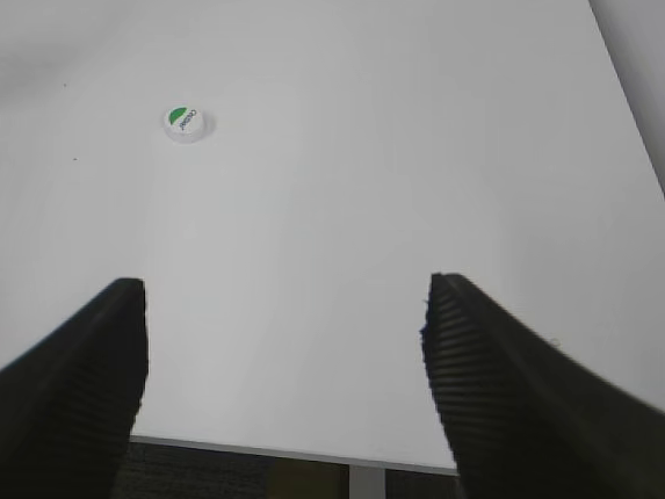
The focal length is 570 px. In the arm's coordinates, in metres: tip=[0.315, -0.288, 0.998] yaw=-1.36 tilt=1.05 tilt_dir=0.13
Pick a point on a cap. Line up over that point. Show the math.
Cap: pixel (186, 122)
Going straight down, the gripper lands at: (225, 496)
Gap right in the picture: about -0.046 m
Gap up in the picture: about 0.263 m
Picture right, in the arm's axes = (cos(yaw), sin(yaw)) = (cos(-1.36), sin(-1.36)) = (0.209, -0.978)
Picture up, in the arm's axes = (-sin(yaw), cos(yaw)) = (0.978, 0.209)
Move = gap right * picture right + gap up * picture up = -0.046 * (0.209, -0.978) + 0.263 * (0.978, 0.209) = (0.248, 0.100) m
Target = tip + move = (0.315, -0.288) + (0.248, 0.100) = (0.563, -0.188) m
Distance to move = sqrt(0.248^2 + 0.100^2) = 0.267 m
Lined up to begin with (within 0.02 m)? 0.267 >= 0.02, so no
